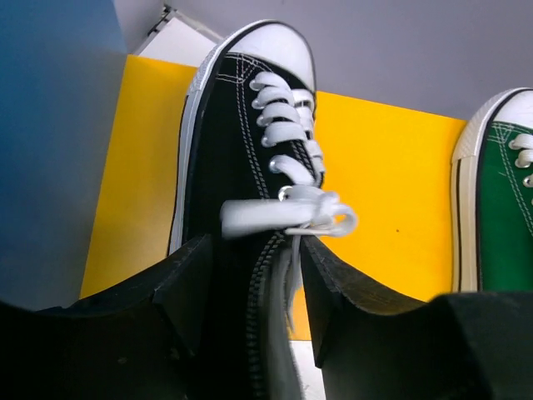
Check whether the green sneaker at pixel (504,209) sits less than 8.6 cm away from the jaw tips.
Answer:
nope
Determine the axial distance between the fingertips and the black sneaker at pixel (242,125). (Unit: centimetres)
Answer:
6.1
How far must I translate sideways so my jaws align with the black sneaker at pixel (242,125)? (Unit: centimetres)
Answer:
left: 0.8
